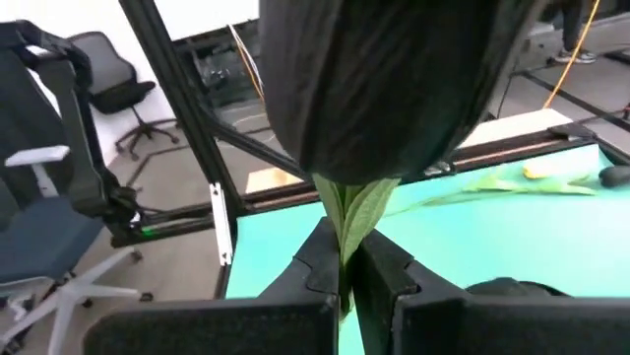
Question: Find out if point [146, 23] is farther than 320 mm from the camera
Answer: yes

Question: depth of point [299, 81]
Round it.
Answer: 6 cm from the camera.

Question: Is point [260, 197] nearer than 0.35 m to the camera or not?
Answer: no

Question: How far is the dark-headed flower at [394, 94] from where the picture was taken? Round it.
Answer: Approximately 6 cm.

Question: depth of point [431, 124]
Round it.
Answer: It's roughly 7 cm from the lens.

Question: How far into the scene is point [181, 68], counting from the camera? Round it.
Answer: Looks like 49 cm.

